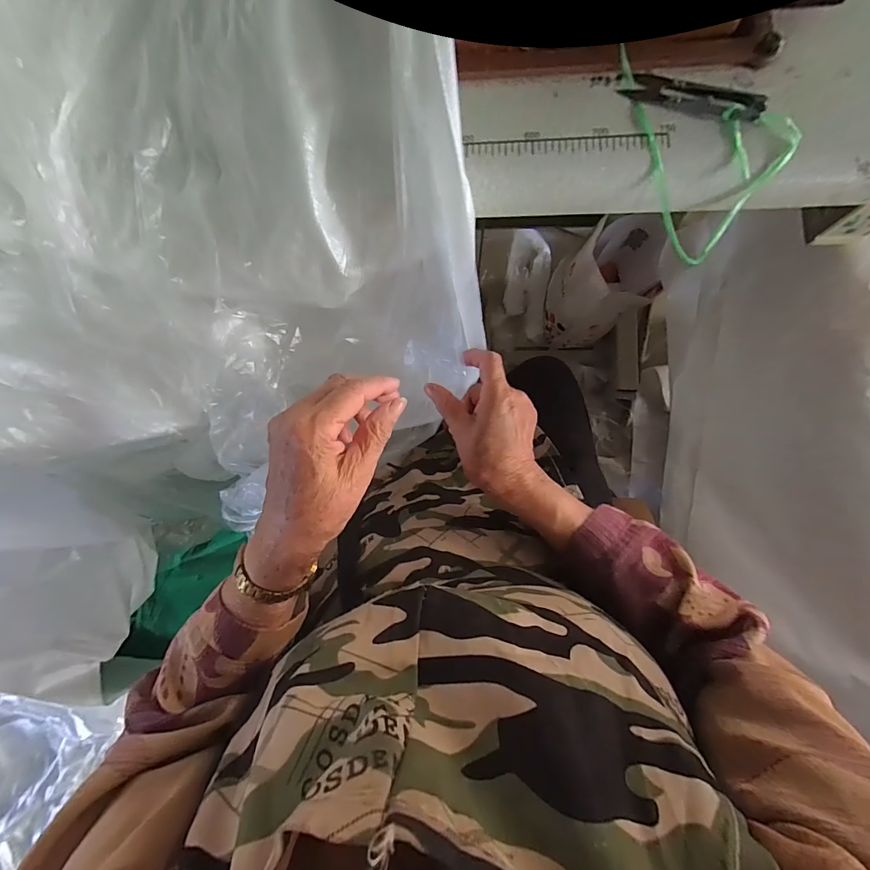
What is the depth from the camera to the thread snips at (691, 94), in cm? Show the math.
Edges: (618, 88), (761, 115)
Physical size across the view ≈ 11.0 cm
Size in pixels = √((761 - 618)² + (115 - 88)²) = 146 px
Focal length ≈ 410 px
Depth = focal length · physical size / size in pixels = 410 · 11.0 / 146 = 30.9 cm
